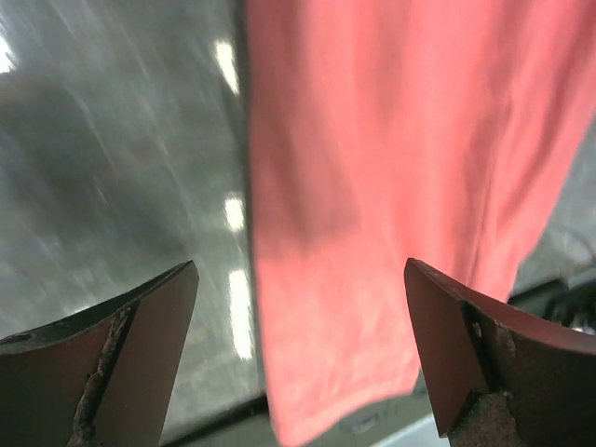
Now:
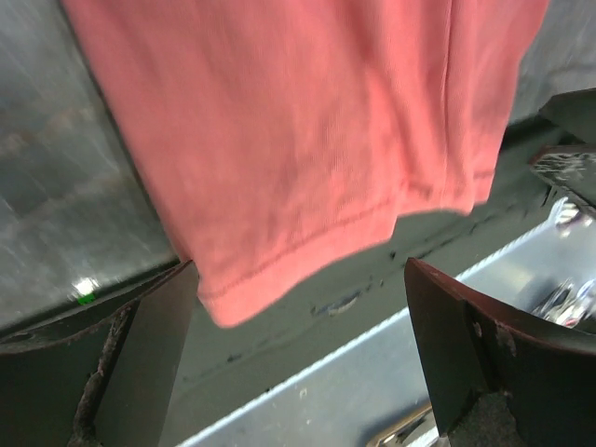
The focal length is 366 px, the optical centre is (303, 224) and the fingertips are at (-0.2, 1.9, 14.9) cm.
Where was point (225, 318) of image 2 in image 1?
[289, 440]
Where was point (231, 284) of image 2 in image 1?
[298, 418]
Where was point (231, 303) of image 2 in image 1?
[295, 430]
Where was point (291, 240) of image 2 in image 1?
[343, 387]
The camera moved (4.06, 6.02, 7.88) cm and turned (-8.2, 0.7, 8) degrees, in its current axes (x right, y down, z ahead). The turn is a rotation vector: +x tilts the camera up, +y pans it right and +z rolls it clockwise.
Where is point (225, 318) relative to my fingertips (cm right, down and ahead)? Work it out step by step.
Match in image 1: (289, 440)
Lens distortion: small
Without the rotation = (289, 440) rotated by (8.2, -0.7, -8) degrees = (310, 375)
Shift in x = 310 − 225 = 85 px
Pixels from centre = 310 − 303 = 7 px
Depth = (focal length × move right − pixels from centre × move ahead) ÷ shift = (366 × 4.06 − 7 × 7.88) ÷ 85 = (1485.96 − 55.16) ÷ 85 = 1430.8 ÷ 85 = 16.8 cm
Right of the camera = (x − centre x) × depth ÷ focal length = (225 − 303) × 16.8 ÷ 366 = -3.6 cm
Down from the camera = (y − centre y) × depth ÷ focal length = (318 − 224) × 16.8 ÷ 366 = 4.3 cm
From the fingertips = (right, down, depth) − fingertips = (-3.6, 4.3, 16.8) − (-0.2, 1.9, 14.9) = (-3.4, 2.4, 1.9) cm
Between the fingers? no
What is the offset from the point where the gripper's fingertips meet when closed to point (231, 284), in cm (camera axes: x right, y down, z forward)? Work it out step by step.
Match in image 1: (298, 418)
Lens distortion: small
Without the rotation = (298, 418) rotated by (8.2, -0.7, -8) degrees = (316, 355)
Shift in x = 316 − 231 = 85 px
Pixels from centre = 316 − 303 = 13 px
Depth = (focal length × move right − pixels from centre × move ahead) ÷ shift = (366 × 4.06 − 13 × 7.88) ÷ 85 = (1485.96 − 102.44) ÷ 85 = 1383.52 ÷ 85 = 16.3 cm
Right of the camera = (x − centre x) × depth ÷ focal length = (231 − 303) × 16.3 ÷ 366 = -3.2 cm
Down from the camera = (y − centre y) × depth ÷ focal length = (284 − 224) × 16.3 ÷ 366 = 2.7 cm
From the fingertips = (right, down, depth) − fingertips = (-3.2, 2.7, 16.3) − (-0.2, 1.9, 14.9) = (-3.0, 0.8, 1.4) cm
Between the fingers? maybe
